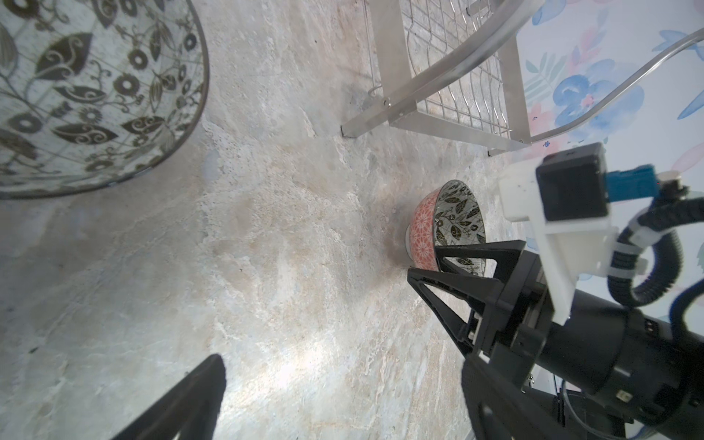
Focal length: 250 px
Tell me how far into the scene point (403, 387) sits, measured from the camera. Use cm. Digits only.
26.4
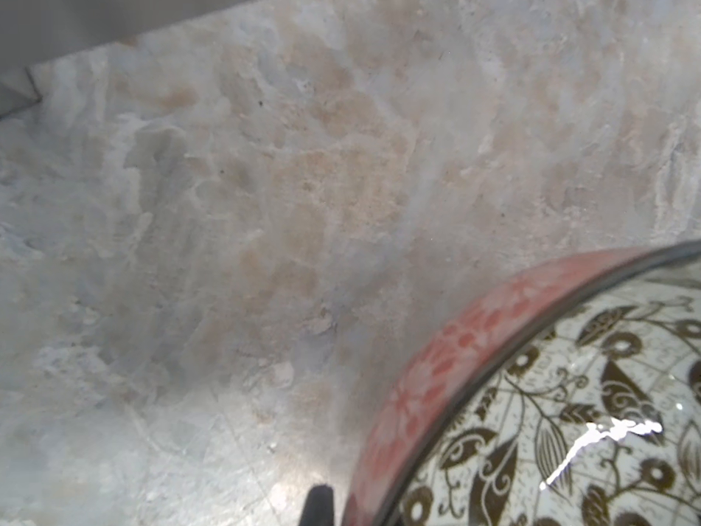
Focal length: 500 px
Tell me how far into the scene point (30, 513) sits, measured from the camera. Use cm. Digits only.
12.9
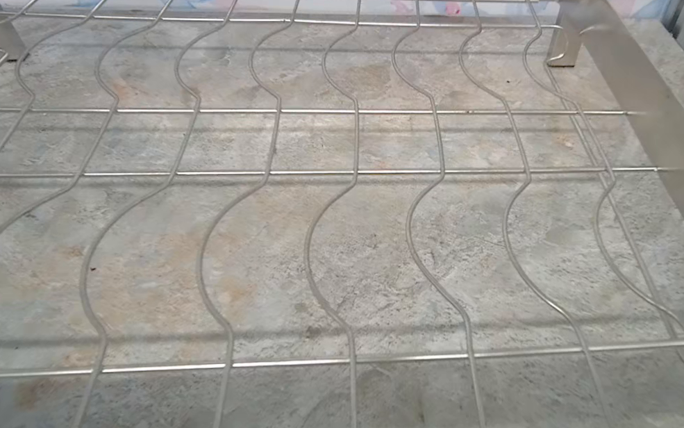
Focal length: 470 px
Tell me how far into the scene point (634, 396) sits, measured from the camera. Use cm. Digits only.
17.1
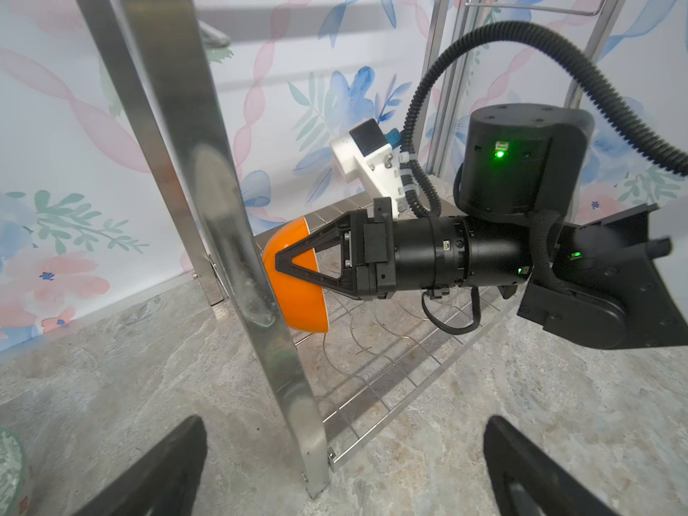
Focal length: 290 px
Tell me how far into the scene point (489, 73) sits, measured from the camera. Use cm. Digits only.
58.1
